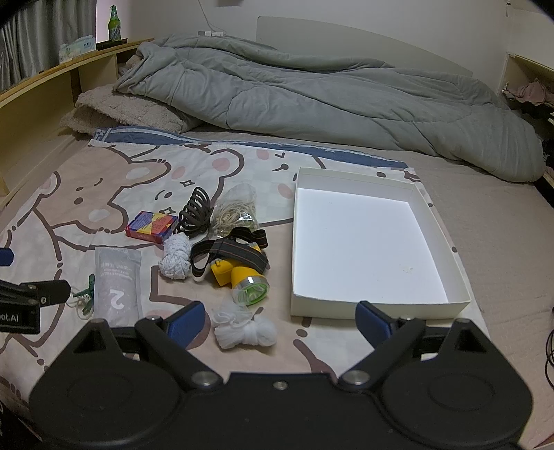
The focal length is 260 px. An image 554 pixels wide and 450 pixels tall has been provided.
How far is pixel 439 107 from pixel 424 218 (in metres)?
0.62

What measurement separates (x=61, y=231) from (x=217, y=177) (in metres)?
0.36

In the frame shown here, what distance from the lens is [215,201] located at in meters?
0.49

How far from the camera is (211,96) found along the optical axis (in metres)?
0.68

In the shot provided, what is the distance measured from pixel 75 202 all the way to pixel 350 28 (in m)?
1.28

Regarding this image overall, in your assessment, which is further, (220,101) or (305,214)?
(220,101)

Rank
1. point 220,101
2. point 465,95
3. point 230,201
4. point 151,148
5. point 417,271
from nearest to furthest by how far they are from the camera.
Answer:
point 417,271, point 230,201, point 151,148, point 220,101, point 465,95

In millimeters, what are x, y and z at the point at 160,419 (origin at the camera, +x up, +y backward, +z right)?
(-36, -39, -25)

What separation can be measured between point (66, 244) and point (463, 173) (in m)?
1.14

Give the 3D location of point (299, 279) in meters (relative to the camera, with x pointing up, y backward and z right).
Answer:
(-0.056, -0.377, 0.025)

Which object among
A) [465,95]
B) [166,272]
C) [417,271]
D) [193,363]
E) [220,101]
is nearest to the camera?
[193,363]

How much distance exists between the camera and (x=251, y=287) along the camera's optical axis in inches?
12.45

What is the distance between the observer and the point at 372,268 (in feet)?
1.31

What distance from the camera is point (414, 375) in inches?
2.04

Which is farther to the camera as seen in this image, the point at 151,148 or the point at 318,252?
the point at 151,148

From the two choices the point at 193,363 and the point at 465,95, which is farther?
the point at 465,95

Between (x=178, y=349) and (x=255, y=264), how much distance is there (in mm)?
277

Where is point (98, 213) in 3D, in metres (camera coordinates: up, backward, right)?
(0.059, -0.440, -0.385)

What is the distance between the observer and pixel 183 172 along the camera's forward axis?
560mm

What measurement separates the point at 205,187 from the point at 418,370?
52.8cm

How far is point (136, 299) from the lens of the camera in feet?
1.00

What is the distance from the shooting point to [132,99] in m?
0.62

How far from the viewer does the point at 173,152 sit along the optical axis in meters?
0.60
